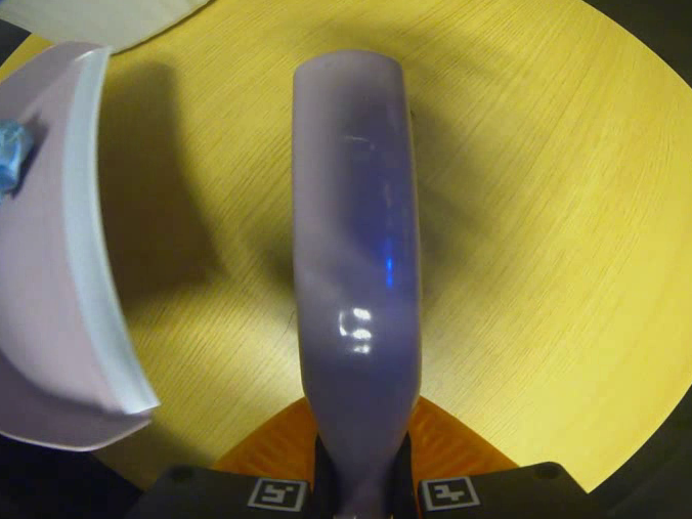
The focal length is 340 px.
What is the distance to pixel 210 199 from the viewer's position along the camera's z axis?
0.643 feet

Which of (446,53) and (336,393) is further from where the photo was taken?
(446,53)

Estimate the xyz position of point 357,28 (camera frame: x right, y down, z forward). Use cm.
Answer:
(0.7, -19.5, 18.5)

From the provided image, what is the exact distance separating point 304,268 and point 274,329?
0.11 metres

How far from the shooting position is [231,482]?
6.3 centimetres

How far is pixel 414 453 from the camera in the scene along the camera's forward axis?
8.6 cm

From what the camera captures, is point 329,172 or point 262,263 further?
point 262,263

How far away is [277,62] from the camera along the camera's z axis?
0.19 metres

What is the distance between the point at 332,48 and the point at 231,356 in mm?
252

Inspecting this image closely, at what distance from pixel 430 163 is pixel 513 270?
93mm

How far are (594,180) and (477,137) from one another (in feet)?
0.32

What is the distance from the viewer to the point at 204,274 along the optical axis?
0.651ft

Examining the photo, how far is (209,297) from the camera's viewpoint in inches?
7.84

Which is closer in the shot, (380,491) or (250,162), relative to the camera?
(380,491)

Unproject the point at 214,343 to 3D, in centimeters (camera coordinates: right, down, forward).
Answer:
(-8.8, 6.3, 20.0)

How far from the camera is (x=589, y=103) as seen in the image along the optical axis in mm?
178

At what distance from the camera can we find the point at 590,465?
0.614ft

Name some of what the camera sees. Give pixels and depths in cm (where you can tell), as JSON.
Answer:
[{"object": "dustpan", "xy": [26, 300]}, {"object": "round yellow table", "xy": [569, 197], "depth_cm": 18.3}, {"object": "grey broom", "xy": [354, 238], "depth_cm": 9.5}]
